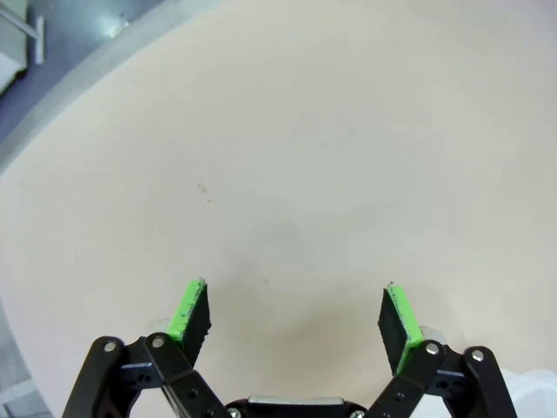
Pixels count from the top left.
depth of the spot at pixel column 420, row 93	24.2 cm.
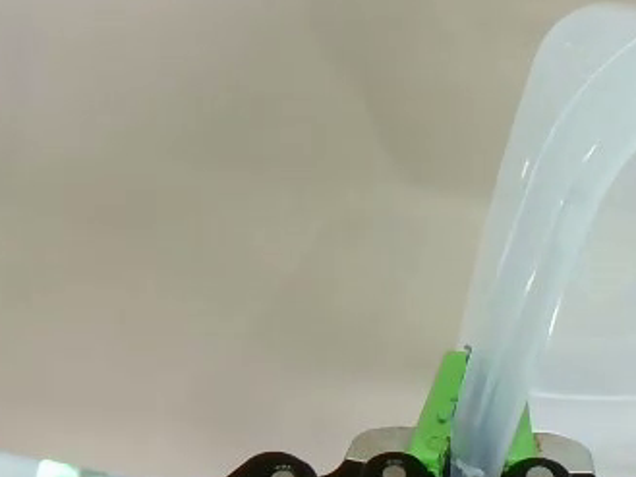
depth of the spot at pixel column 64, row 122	28.4 cm.
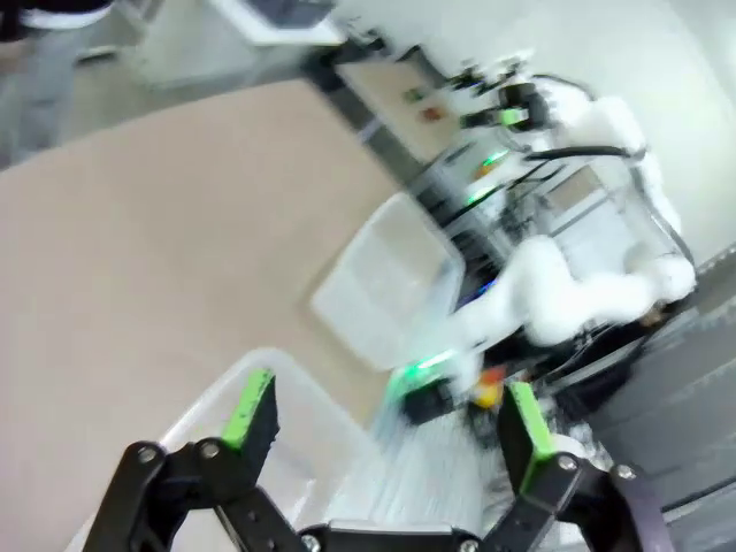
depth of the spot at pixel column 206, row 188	60.8 cm.
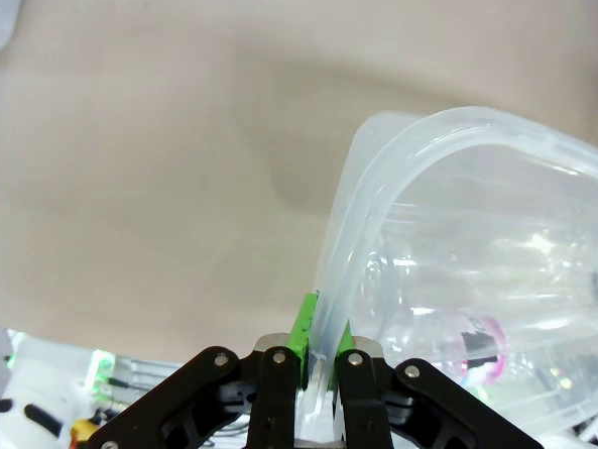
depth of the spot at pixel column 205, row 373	9.9 cm.
